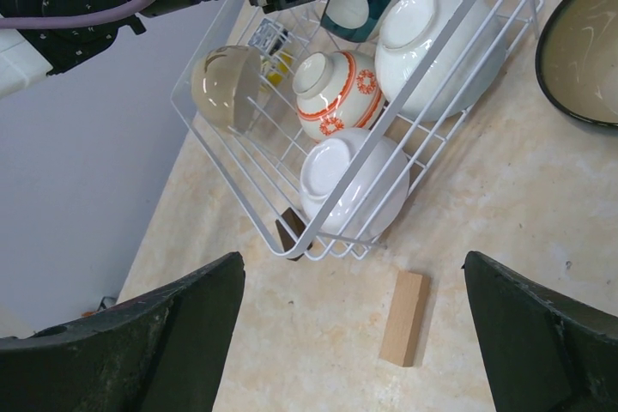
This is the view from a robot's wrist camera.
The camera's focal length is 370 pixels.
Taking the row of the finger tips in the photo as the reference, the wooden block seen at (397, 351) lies below it.
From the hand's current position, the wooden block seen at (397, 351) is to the right.
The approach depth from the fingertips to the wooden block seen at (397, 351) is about 2.5 cm.
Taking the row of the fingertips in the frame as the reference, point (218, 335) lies below it.
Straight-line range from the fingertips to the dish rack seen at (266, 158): 39.4 cm.
